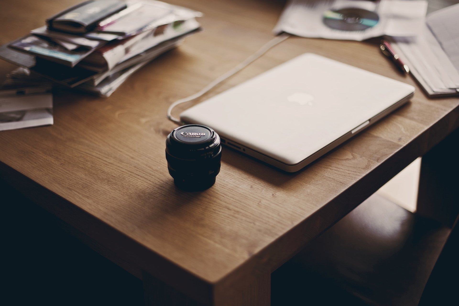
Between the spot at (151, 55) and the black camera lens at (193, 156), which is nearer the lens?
The black camera lens at (193, 156)
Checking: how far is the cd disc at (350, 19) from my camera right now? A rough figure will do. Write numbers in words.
Fifty-one inches
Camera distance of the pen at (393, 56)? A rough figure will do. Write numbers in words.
Forty-four inches
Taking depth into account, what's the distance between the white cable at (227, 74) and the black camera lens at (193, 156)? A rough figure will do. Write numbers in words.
Thirteen inches
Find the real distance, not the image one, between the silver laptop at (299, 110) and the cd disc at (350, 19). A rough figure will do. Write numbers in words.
Seventeen inches
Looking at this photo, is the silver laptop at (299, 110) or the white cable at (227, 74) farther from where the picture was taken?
The white cable
